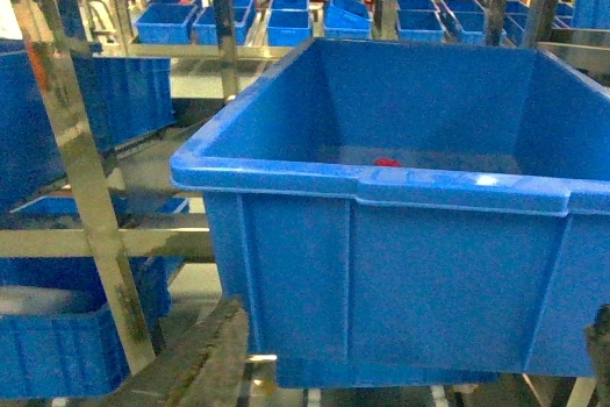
how much further forward from the jaw tips to the dim blue bin at (538, 205)
Use mm. Just the number.
144

Where's the dim blue bin at (538, 205) relative to the claw, left or right?
right

